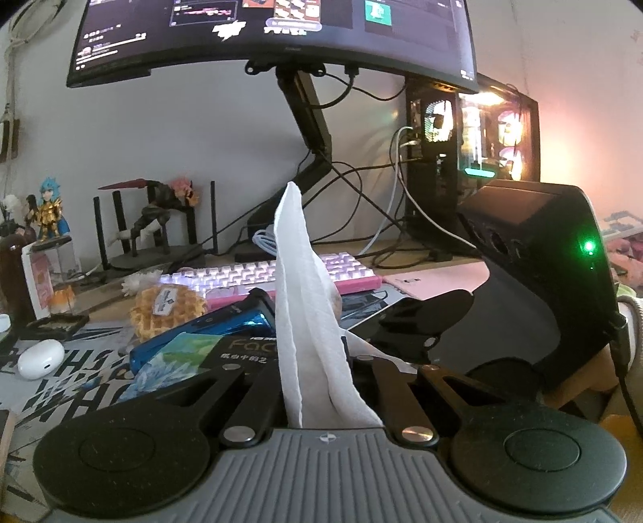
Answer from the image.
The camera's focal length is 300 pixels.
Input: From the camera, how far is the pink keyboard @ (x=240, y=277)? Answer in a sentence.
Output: The camera is separated from the pink keyboard @ (x=240, y=277) by 0.399 m.
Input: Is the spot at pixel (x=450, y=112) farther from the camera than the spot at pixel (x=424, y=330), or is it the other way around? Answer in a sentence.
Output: When the spot at pixel (x=450, y=112) and the spot at pixel (x=424, y=330) are compared by camera distance, the farther is the spot at pixel (x=450, y=112).
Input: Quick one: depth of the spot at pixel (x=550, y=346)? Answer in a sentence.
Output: The photo places the spot at pixel (x=550, y=346) at a depth of 0.094 m.
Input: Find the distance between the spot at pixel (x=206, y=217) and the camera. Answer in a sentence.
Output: The spot at pixel (x=206, y=217) is at a depth of 0.618 m.
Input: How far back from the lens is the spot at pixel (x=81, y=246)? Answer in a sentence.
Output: The estimated depth of the spot at pixel (x=81, y=246) from the camera is 0.520 m.
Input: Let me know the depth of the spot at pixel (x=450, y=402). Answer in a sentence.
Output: The camera sees the spot at pixel (x=450, y=402) at a depth of 0.069 m.
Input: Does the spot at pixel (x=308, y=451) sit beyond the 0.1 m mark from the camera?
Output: nope
